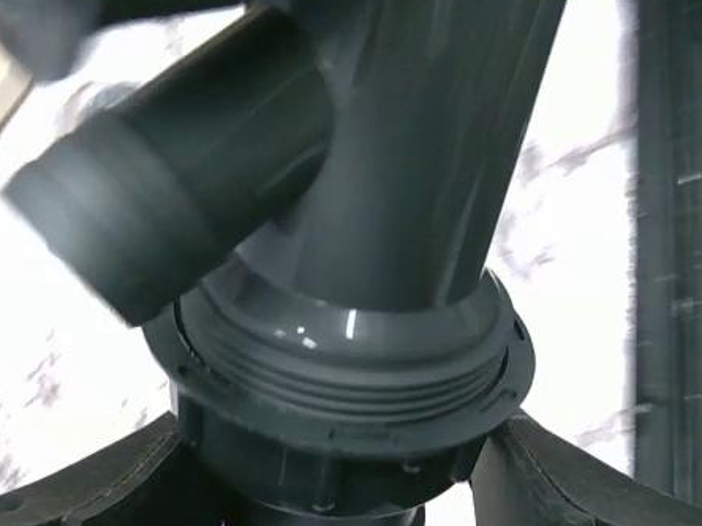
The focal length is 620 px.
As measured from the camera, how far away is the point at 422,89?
0.07 meters

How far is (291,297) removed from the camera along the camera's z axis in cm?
8.9

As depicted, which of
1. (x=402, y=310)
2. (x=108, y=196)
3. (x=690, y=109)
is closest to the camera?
(x=108, y=196)

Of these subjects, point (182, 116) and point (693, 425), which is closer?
point (182, 116)

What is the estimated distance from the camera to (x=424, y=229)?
3.32 inches

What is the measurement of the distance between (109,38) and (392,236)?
47.1 centimetres

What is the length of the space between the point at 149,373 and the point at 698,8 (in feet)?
1.43

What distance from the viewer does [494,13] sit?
7.2cm

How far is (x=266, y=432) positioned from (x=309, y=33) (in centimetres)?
5.2

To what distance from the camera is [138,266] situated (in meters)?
0.07

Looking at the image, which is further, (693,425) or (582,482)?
(693,425)

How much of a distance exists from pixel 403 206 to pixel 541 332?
1.041 ft

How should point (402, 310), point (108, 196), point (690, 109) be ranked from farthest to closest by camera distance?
point (690, 109), point (402, 310), point (108, 196)

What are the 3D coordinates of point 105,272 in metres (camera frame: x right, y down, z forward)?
(-0.028, 0.001, 0.071)

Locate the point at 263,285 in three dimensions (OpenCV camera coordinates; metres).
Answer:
(-0.013, 0.003, 0.090)

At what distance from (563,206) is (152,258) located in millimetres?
360

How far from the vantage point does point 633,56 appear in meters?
0.41

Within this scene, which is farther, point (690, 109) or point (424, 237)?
point (690, 109)

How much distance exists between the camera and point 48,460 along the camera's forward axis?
0.41m

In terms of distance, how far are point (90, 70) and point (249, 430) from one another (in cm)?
46.2

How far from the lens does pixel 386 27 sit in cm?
7.1

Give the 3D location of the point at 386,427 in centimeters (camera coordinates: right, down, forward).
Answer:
(0.5, 2.4, 8.8)

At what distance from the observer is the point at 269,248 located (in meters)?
0.09
